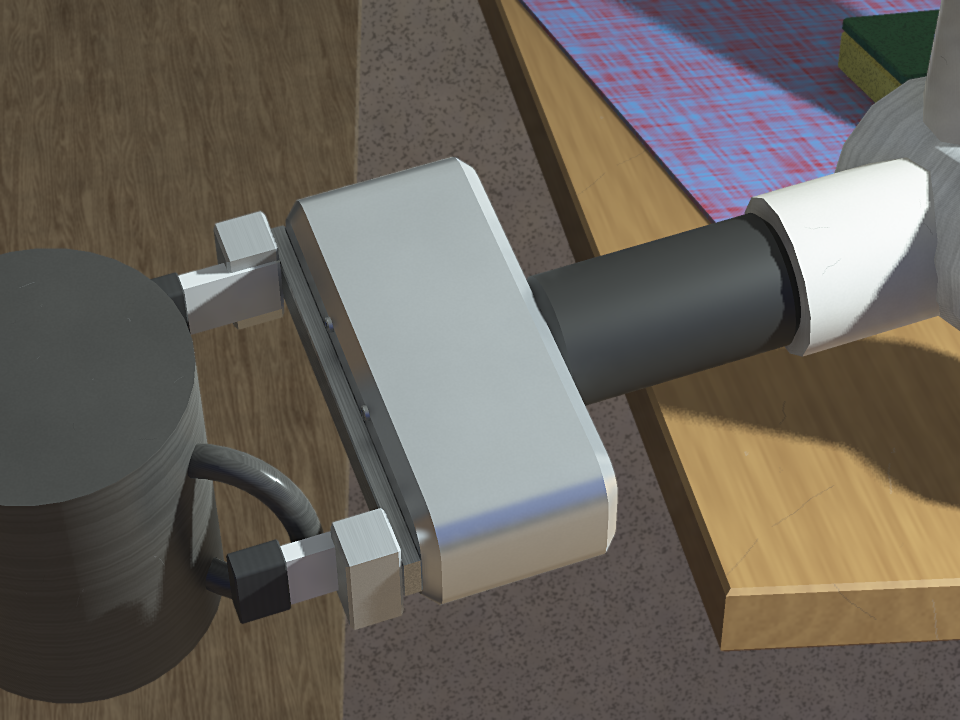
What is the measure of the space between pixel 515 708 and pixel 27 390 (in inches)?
61.74

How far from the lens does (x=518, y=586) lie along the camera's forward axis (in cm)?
227.6

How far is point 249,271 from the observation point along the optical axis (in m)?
0.88

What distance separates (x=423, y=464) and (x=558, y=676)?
5.000 feet

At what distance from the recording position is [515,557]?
32.57 inches

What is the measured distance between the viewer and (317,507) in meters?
2.82

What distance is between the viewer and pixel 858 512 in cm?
107.1

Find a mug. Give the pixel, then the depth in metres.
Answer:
(108, 481), 0.780 metres

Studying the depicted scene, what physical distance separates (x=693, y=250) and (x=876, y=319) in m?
0.06

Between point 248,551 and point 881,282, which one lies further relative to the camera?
point 881,282

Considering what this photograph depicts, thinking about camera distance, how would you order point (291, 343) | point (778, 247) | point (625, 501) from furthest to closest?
point (291, 343) > point (625, 501) > point (778, 247)

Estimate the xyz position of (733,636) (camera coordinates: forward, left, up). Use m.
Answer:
(1.032, -0.090, -0.098)

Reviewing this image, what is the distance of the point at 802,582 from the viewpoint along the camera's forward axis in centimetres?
102.9

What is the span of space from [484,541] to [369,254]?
102 millimetres

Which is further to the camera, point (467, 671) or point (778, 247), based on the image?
point (467, 671)

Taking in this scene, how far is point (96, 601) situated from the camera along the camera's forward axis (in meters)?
0.82

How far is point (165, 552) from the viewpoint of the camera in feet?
2.70

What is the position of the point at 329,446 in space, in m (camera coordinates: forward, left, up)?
(2.919, 0.152, -0.087)
